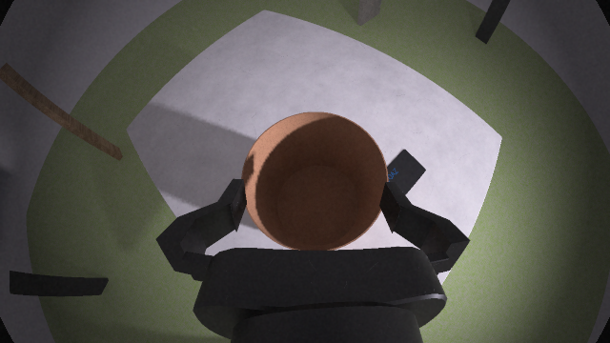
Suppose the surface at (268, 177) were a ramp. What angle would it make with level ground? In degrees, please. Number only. 89
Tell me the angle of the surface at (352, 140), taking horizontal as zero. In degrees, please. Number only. 89
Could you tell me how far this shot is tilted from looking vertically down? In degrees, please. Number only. 20
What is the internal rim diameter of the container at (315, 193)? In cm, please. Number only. 12.9
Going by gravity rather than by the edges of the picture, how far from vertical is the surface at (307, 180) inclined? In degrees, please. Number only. 90
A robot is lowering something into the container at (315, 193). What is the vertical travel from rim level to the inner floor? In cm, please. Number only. 13.7
